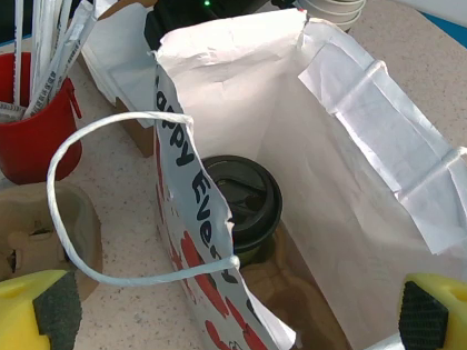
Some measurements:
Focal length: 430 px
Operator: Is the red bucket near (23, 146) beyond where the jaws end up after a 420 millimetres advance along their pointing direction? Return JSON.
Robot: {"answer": false}
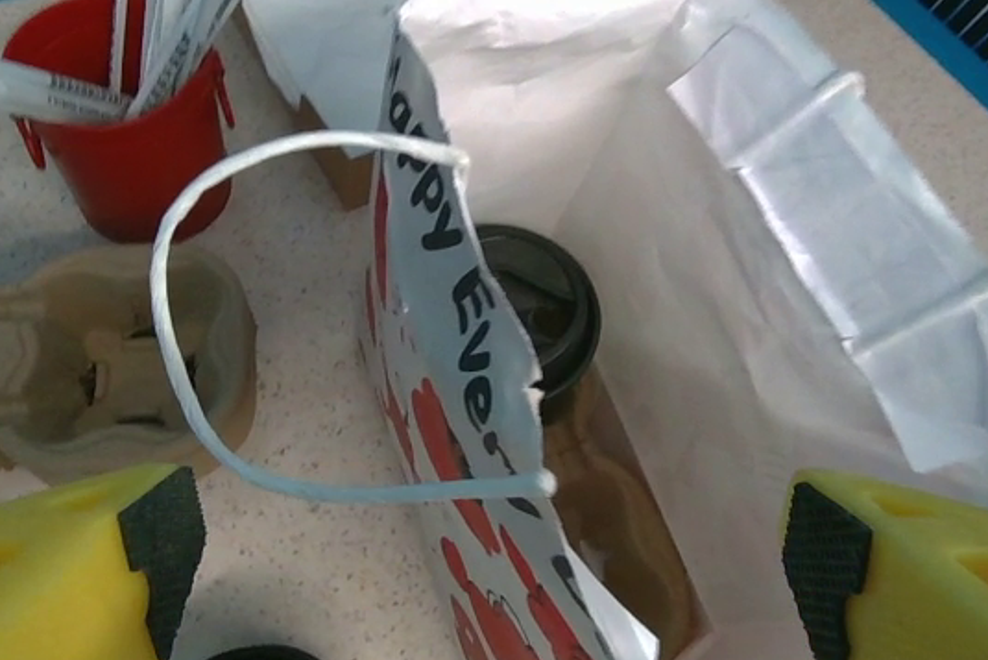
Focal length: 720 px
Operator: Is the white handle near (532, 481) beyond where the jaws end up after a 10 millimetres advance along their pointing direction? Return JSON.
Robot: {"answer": true}
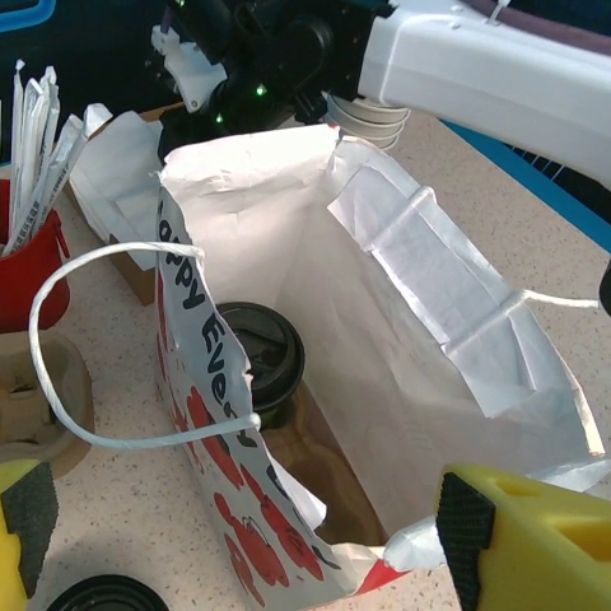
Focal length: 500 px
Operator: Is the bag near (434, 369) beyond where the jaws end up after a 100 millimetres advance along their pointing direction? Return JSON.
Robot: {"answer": true}
